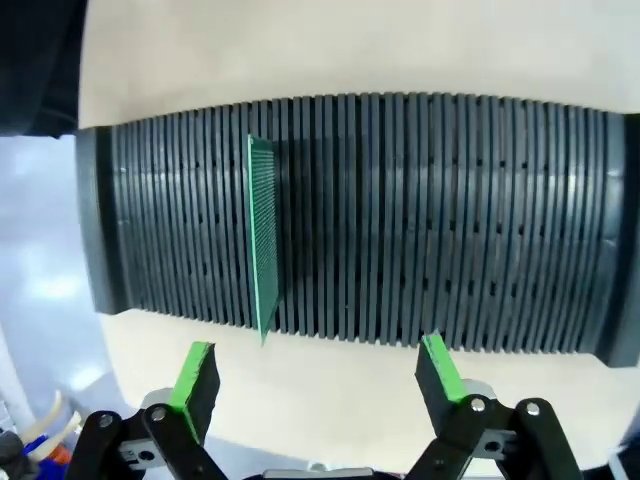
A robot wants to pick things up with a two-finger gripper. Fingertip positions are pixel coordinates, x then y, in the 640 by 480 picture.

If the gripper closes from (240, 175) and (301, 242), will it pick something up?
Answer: Yes

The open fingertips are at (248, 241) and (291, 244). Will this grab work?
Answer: Yes

